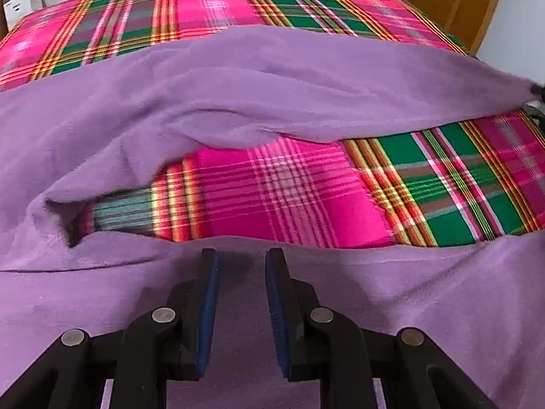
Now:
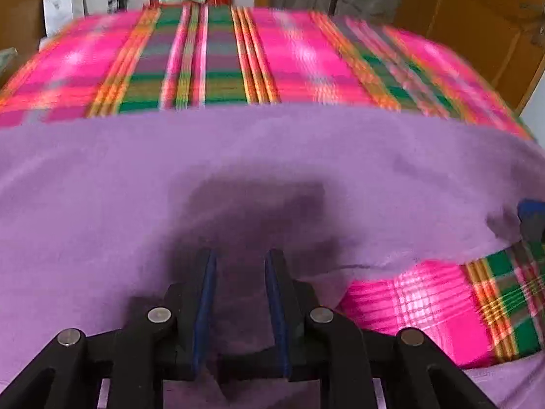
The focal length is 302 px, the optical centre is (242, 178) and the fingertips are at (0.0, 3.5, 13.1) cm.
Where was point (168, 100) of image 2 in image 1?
[89, 59]
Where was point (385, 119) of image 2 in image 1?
[261, 34]
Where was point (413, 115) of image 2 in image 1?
[306, 33]
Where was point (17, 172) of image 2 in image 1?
out of view
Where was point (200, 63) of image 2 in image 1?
[120, 28]
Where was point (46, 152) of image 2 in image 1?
out of view
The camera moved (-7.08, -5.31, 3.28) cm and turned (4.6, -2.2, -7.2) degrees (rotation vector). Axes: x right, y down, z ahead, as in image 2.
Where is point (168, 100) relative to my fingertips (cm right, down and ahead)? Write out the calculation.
In image 1: (89, 59)
Lens distortion: too large to triangulate
Estimated depth ≈ 25.3 cm
Right of the camera ≈ -6.5 cm
Down from the camera ≈ -6.8 cm
Offset = (right, down, depth) - fingertips = (-6.5, -6.8, 25.3) - (0.0, 3.5, 13.1) = (-6.5, -10.3, 12.2) cm
Between the fingers? no
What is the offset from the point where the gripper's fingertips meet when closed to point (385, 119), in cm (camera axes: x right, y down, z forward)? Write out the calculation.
In image 1: (261, 34)
Lens distortion: too large to triangulate
Estimated depth ≈ 23.4 cm
Right of the camera ≈ 12.3 cm
Down from the camera ≈ -5.0 cm
Offset = (right, down, depth) - fingertips = (12.3, -5.0, 23.4) - (0.0, 3.5, 13.1) = (12.3, -8.5, 10.3) cm
Between the fingers? no
